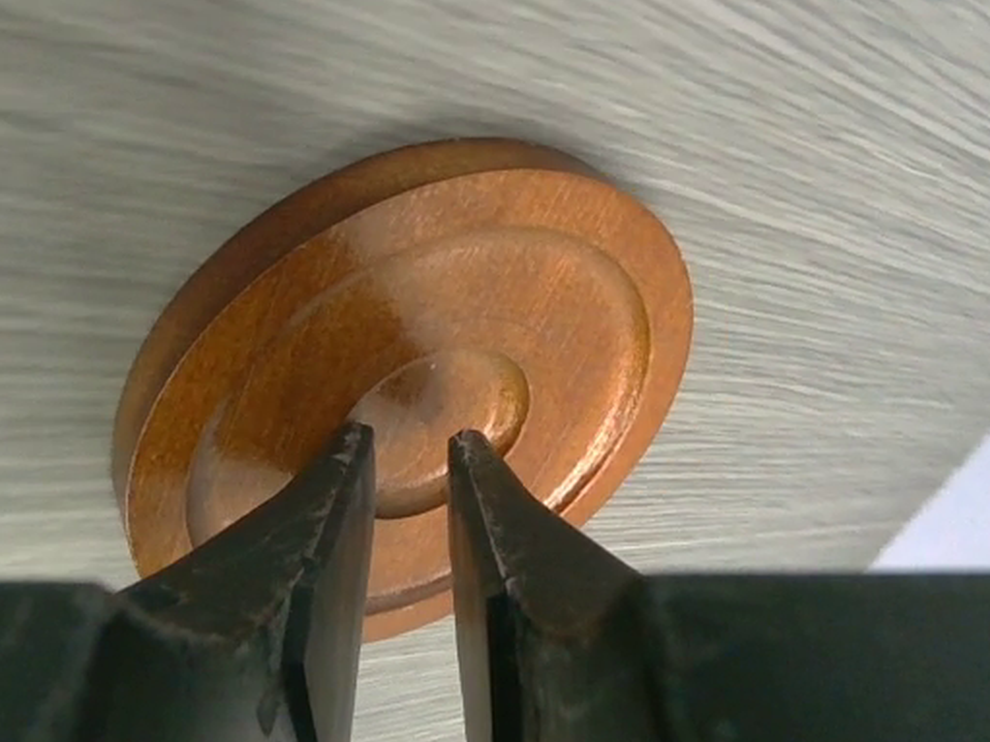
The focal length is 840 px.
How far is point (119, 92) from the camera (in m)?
0.099
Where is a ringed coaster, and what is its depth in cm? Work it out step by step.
Position in the image: (450, 293)
Edge pixels: (134, 557), (654, 216)
Span in pixels = sqrt((654 - 134)**2 + (557 - 216)**2) = 622 px
Real span ~ 10.2 cm
Distance from the camera = focal length * real span / span in pixels = 840 * 10.2 / 622 = 13.8 cm
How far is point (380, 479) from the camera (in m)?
0.152
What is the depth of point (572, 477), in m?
0.176
